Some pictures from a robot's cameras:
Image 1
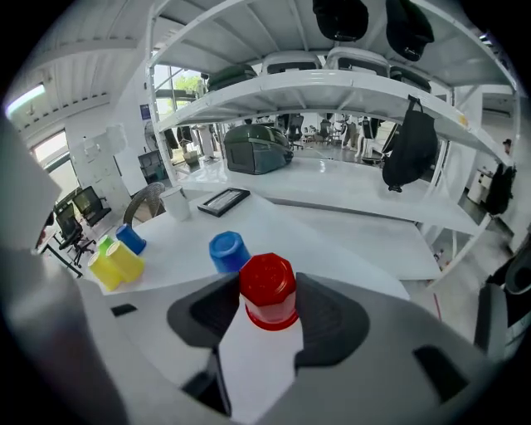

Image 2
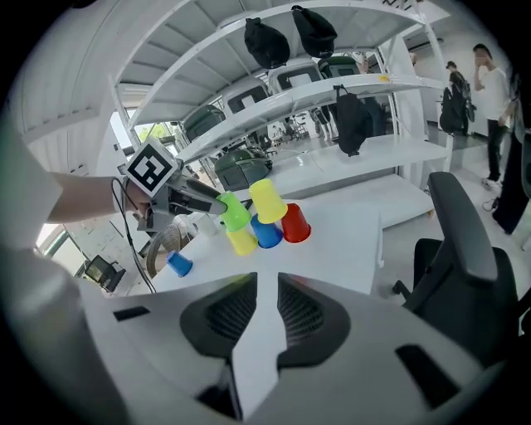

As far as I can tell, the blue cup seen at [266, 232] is 30.0 cm from the camera.
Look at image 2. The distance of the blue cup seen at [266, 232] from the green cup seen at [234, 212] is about 9.3 cm.
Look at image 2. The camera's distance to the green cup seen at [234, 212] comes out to 26.3 cm.
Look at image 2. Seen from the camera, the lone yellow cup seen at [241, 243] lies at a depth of 31.8 cm.
